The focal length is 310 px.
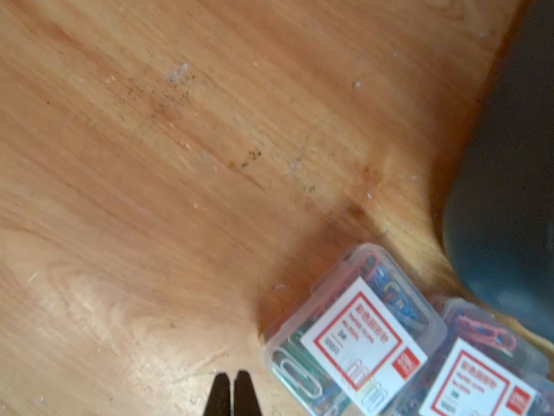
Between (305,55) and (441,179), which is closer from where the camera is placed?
(305,55)

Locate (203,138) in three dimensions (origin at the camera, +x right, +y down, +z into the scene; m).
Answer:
(-0.035, -0.030, 0.143)

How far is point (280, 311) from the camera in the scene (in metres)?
0.155

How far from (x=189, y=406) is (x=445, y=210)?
15.0cm

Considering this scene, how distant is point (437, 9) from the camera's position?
17.3 centimetres

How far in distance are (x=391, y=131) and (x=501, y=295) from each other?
0.081 metres

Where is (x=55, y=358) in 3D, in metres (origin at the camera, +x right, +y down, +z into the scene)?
(-0.100, 0.064, 0.128)

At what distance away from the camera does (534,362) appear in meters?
0.163

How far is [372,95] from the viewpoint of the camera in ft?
0.541

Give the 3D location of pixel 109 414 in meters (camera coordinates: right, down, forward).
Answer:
(-0.078, 0.090, 0.134)

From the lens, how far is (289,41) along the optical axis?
153mm

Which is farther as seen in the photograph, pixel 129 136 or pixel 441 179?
pixel 441 179

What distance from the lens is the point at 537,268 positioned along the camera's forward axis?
0.115m

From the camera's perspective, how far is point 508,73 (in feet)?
0.547

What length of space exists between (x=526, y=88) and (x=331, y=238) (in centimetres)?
9.9

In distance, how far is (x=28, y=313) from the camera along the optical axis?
124 mm

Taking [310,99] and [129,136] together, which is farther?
[310,99]

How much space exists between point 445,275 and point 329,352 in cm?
8.2

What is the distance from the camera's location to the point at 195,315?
14.4 cm

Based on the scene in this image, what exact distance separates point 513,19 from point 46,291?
0.264m

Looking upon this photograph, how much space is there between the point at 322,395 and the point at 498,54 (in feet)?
0.598
